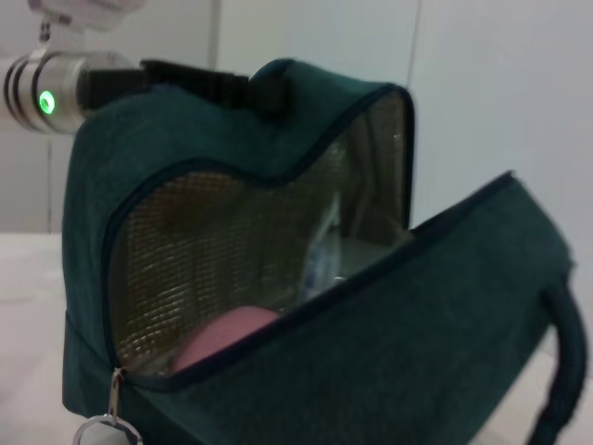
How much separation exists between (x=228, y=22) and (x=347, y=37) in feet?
1.588

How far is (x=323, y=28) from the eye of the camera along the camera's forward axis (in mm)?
847

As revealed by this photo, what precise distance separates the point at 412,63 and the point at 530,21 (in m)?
0.165

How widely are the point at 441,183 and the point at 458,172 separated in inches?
1.07

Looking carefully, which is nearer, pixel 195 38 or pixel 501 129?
pixel 501 129

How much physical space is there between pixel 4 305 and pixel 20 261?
4.90 inches

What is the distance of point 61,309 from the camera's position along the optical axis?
1.744 ft

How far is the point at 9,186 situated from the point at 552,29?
1.247 metres

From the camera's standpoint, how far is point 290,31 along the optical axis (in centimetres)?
94.0

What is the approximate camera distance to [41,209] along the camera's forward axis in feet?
4.537

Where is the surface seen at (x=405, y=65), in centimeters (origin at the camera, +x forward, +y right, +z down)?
(68.9, 12.5, -19.4)

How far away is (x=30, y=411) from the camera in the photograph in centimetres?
37.4

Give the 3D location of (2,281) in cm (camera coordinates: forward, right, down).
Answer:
(57.3, -30.4, 5.8)

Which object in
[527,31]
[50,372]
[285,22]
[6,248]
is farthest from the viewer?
[285,22]

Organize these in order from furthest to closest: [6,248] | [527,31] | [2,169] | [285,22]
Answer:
[2,169] > [285,22] > [6,248] > [527,31]

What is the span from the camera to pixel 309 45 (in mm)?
885

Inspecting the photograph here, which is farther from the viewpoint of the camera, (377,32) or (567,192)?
(377,32)

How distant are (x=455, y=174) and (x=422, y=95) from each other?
110 mm

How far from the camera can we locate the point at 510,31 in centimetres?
55.5

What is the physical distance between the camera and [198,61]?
137.8cm

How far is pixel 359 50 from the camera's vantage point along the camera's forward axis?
770mm

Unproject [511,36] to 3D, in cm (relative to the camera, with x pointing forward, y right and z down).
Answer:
(55.3, 20.4, -18.3)
